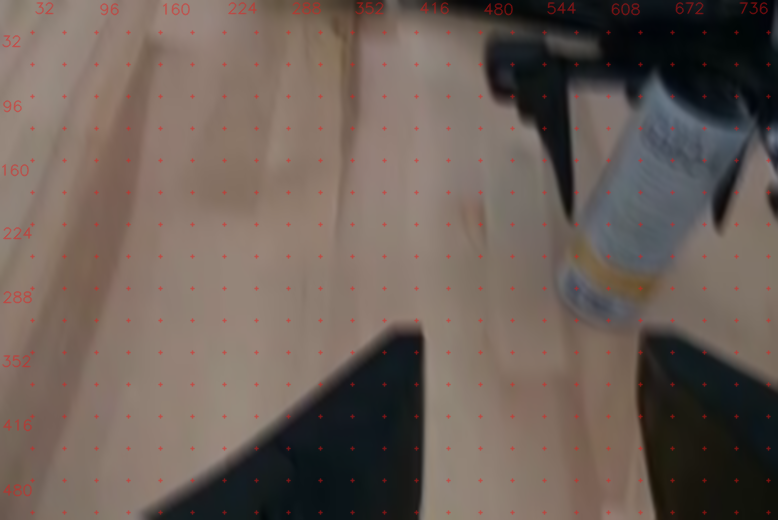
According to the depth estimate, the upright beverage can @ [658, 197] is 46.0cm from the camera.
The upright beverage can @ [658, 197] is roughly 5.6cm across.
